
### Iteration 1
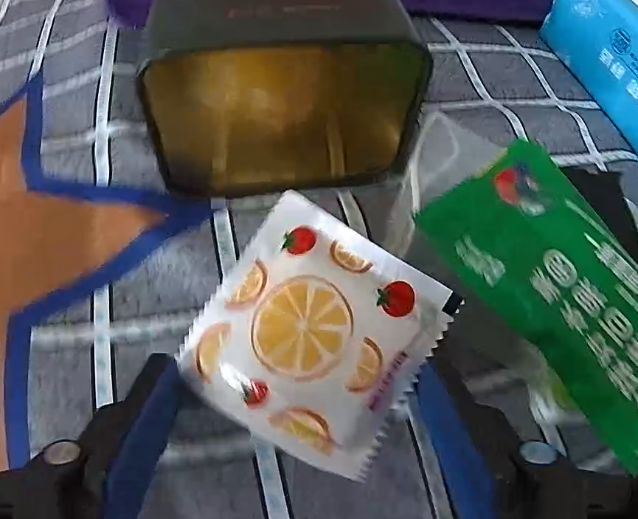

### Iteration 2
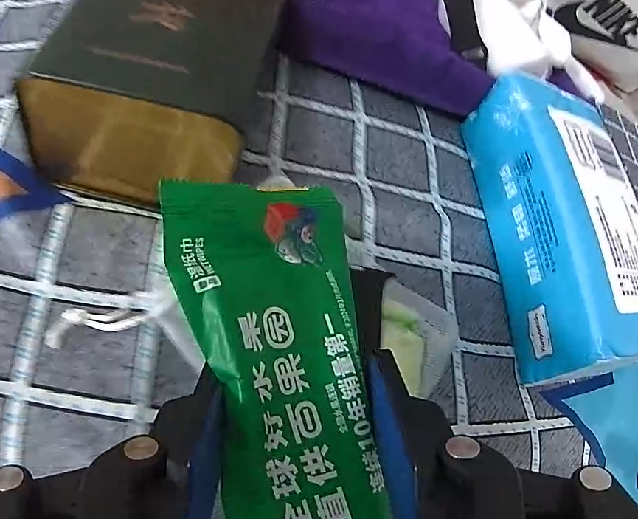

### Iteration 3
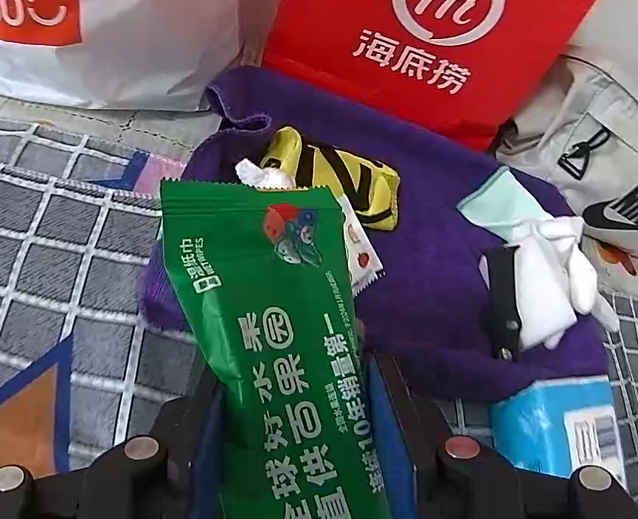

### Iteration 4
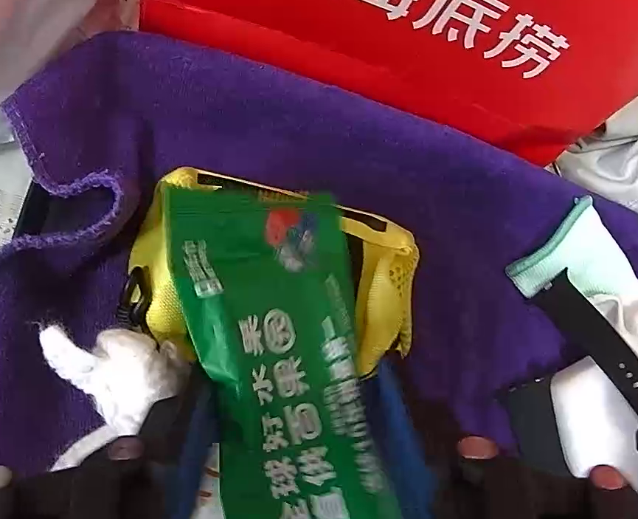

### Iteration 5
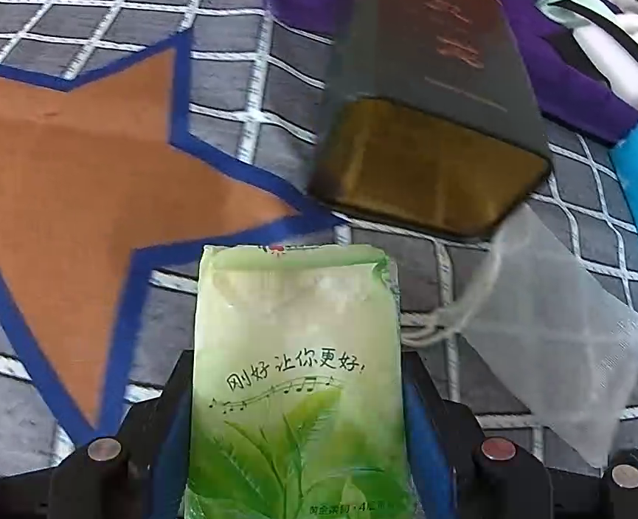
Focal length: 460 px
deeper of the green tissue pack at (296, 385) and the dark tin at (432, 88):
The dark tin
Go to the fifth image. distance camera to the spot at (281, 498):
93 mm
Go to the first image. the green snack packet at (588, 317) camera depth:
111 mm
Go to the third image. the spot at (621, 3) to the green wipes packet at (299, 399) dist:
540 mm
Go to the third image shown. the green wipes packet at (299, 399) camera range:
103 mm
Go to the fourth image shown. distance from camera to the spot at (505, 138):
205 mm
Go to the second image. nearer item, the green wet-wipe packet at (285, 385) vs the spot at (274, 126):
The green wet-wipe packet at (285, 385)
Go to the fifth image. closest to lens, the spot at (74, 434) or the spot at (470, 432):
The spot at (470, 432)
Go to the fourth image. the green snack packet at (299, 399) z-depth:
108 mm
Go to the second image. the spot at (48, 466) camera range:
116 mm
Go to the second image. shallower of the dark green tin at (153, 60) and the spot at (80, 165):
The dark green tin at (153, 60)
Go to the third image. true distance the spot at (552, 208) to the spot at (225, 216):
395 mm
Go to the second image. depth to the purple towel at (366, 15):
217 mm
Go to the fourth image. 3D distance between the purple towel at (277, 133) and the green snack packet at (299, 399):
110 mm
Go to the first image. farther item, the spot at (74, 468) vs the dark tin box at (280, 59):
The dark tin box at (280, 59)
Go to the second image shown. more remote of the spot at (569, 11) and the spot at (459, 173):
The spot at (569, 11)
